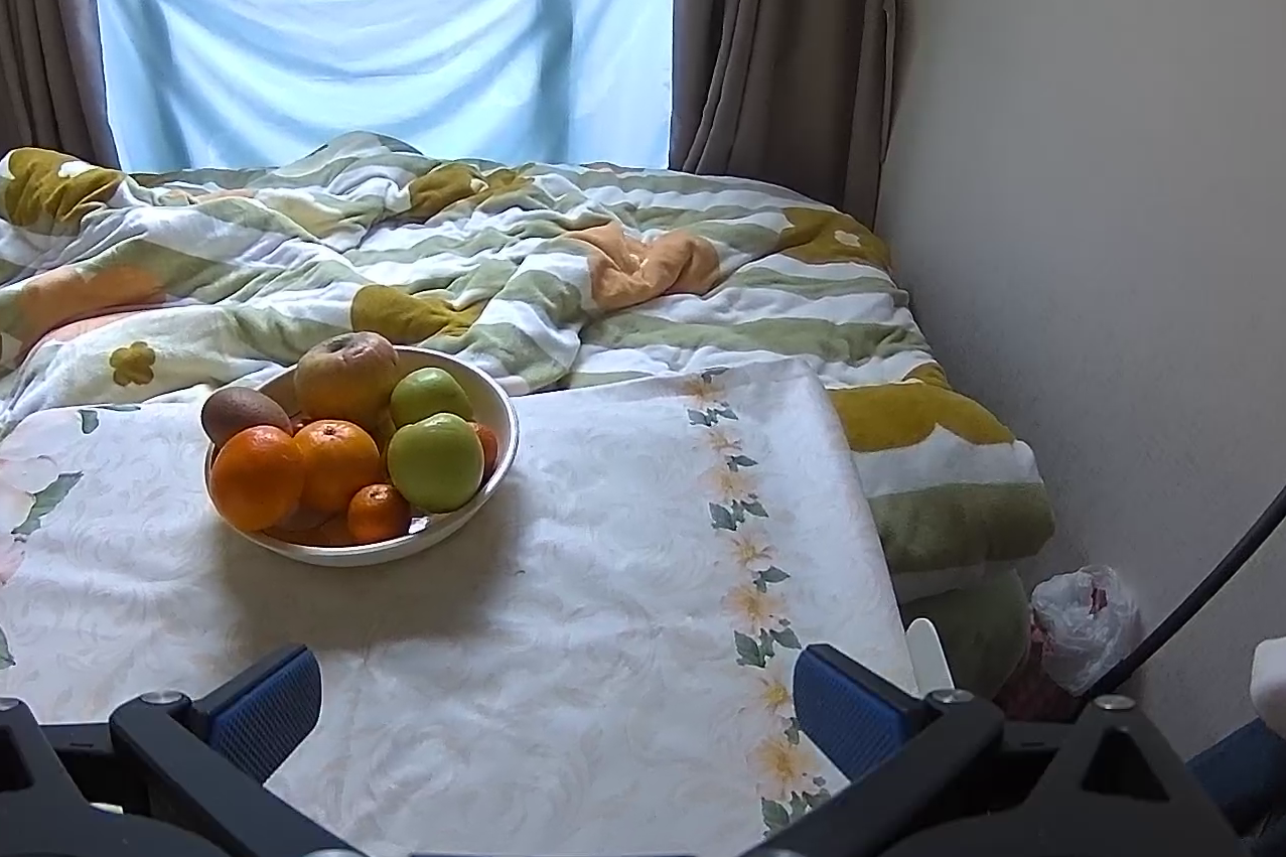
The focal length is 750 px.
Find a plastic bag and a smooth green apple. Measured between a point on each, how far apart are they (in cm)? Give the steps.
Plastic bag: pixel (1086, 611), depth ≈ 67.9 cm
Smooth green apple: pixel (437, 457), depth ≈ 39.8 cm
Gap in the image plane ≈ 68.3 cm
Depth gap = 67.9 - 39.8 = 28.1 cm
Distance = √(gap in the image plane² + depth gap²) = √(68.3² + 28.1²) = 73.9 cm
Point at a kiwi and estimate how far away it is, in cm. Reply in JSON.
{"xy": [230, 411], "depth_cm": 41.2}
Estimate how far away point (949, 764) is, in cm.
7.1
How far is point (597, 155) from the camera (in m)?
1.567
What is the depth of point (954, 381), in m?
1.088
